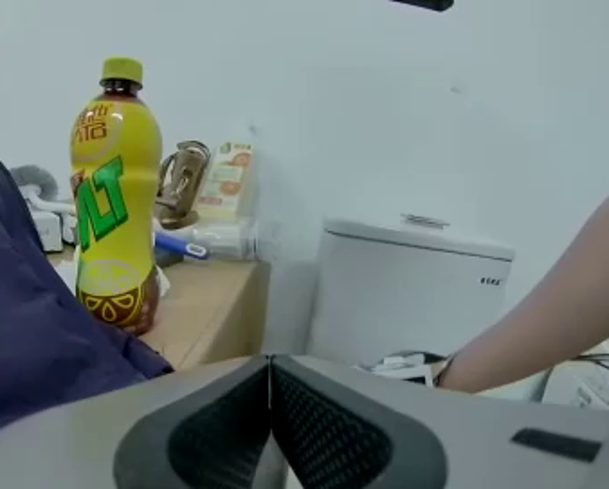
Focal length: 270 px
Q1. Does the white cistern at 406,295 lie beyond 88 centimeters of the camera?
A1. nope

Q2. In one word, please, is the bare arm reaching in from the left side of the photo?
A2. Right

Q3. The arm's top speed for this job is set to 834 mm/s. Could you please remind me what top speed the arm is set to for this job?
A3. 834 mm/s

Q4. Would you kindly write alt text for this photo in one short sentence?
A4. A yellow-labelled drink bottle stands near a white lidded container against a pale wall.

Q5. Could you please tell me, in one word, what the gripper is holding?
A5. Nothing

